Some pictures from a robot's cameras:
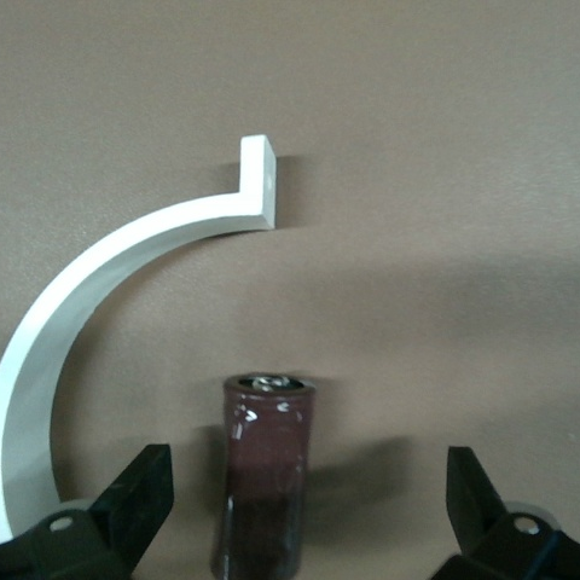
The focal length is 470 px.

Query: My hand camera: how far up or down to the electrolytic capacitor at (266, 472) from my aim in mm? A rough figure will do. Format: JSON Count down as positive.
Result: {"down_mm": -11}
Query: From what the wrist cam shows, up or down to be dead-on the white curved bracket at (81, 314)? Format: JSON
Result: {"estimate": "up"}
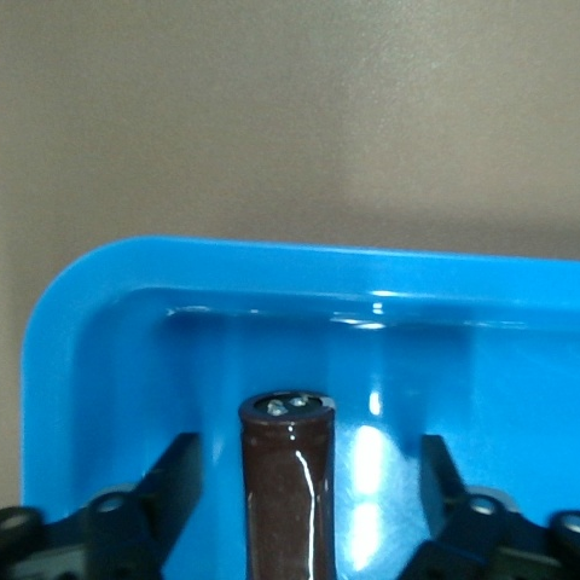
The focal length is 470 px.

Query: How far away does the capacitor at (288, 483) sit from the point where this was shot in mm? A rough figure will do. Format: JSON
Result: {"estimate_mm": 136}
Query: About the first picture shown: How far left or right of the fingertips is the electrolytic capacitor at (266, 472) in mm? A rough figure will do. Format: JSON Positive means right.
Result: {"right_mm": -12}
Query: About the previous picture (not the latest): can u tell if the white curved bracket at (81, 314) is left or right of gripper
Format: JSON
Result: {"estimate": "left"}
